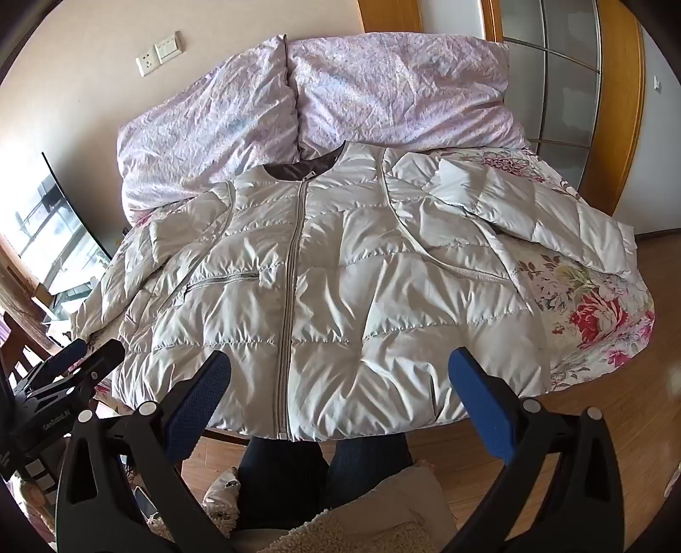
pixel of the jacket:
(332, 281)
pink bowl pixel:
not in frame
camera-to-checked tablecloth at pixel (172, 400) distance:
can't see any checked tablecloth
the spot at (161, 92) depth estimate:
0.526 meters
